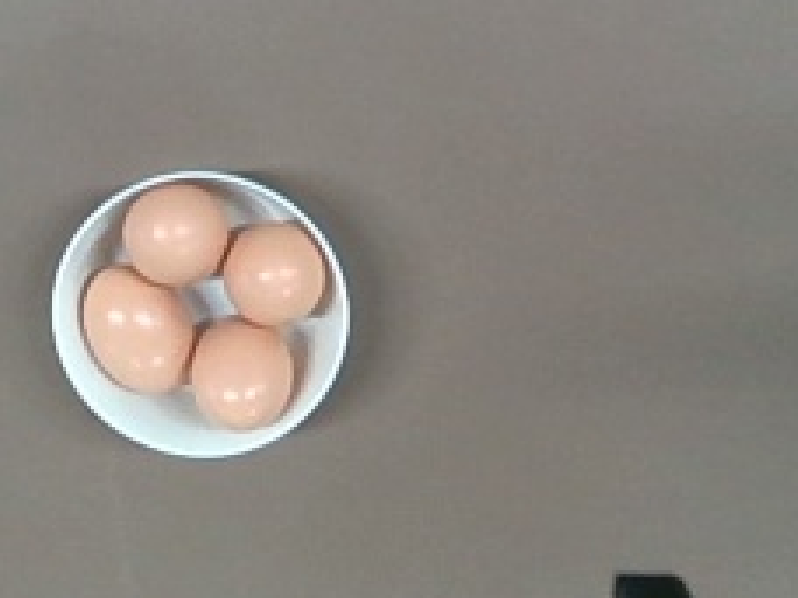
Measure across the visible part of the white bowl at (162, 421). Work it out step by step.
True size ≈ 12.0 cm
Edges: (54, 314), (348, 314)
Apparent size = 348 - 54 = 294 px
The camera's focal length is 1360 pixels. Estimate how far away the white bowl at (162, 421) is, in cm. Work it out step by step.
Depth = focal length * true size / apparent size = 1360 * 12.0 / 294 = 55.5 cm
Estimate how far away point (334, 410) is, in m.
0.596
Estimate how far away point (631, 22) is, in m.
0.565
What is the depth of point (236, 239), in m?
0.560
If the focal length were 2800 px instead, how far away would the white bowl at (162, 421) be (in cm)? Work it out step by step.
Depth = focal length * true size / apparent size = 2800 * 12.0 / 294 = 114.3 cm
